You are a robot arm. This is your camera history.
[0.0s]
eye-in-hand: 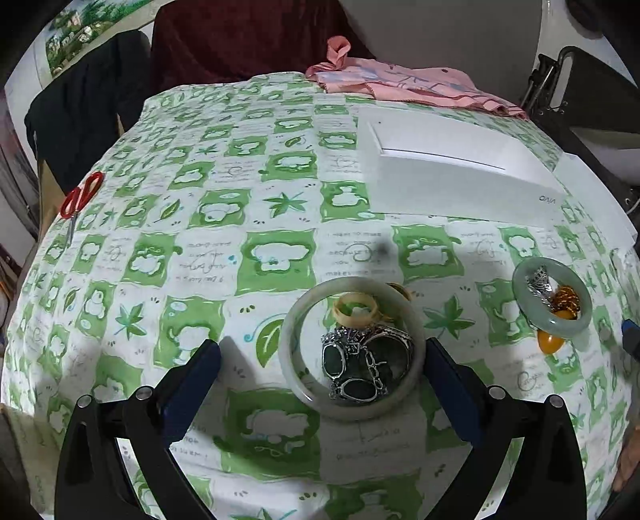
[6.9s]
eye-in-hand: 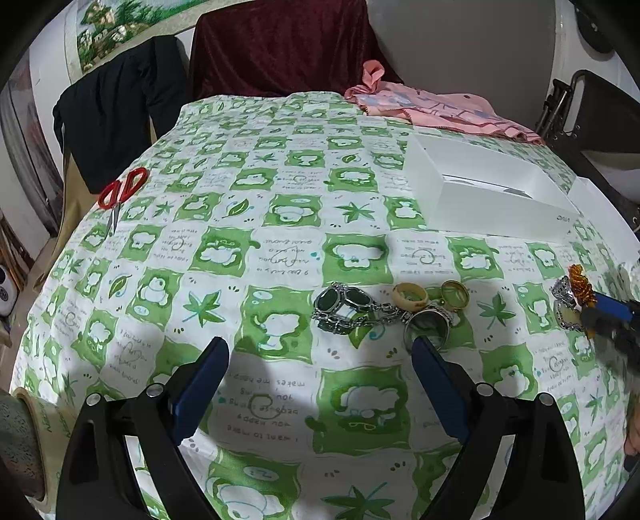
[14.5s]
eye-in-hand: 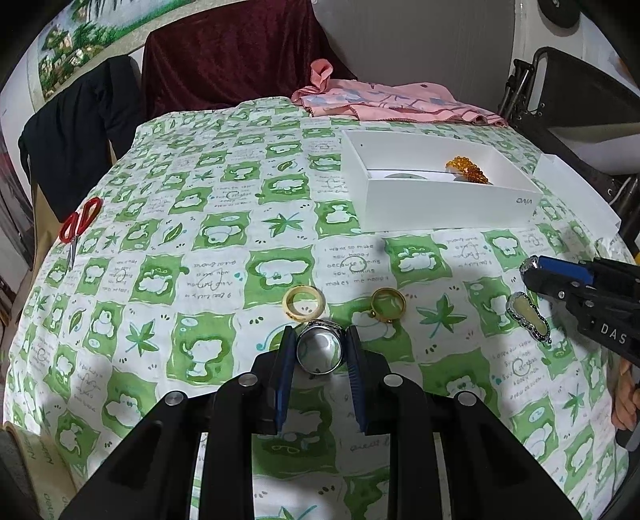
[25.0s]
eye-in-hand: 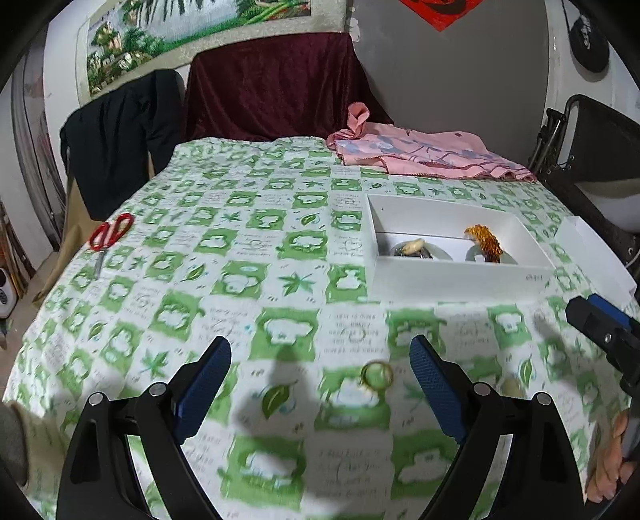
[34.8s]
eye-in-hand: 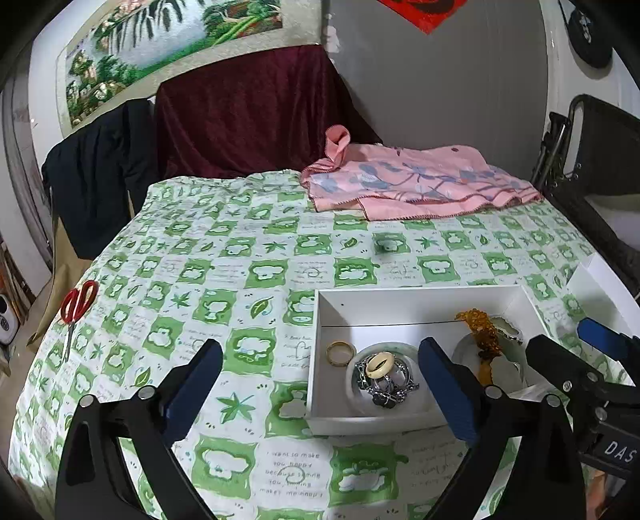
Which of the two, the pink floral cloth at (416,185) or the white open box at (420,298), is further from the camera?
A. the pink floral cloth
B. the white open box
A.
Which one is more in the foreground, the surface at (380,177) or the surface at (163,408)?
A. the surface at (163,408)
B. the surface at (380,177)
A.
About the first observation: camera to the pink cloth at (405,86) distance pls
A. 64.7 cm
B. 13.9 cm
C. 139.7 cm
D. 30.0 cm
D.
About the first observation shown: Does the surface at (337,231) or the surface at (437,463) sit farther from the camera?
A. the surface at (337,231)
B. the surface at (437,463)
A.
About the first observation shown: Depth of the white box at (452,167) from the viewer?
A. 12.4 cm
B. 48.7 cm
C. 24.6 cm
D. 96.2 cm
A.
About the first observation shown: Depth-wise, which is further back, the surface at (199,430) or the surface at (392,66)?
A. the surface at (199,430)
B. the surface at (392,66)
B.
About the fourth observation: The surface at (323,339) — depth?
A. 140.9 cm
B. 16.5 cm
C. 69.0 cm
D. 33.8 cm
B.
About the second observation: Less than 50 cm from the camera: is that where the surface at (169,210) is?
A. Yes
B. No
A.
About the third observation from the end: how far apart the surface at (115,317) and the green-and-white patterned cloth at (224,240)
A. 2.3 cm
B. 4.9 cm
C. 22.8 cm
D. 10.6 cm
D.
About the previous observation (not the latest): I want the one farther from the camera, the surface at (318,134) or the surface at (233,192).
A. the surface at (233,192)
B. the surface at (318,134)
B.
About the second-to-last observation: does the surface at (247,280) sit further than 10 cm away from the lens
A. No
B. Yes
B.
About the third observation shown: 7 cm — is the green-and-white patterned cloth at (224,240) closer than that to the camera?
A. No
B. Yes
A.
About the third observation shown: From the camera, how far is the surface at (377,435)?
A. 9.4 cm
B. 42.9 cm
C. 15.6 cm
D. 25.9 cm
A.
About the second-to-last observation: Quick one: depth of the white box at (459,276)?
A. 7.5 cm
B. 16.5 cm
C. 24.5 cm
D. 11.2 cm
B.
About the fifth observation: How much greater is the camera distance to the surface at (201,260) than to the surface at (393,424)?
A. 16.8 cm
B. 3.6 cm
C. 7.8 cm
A.
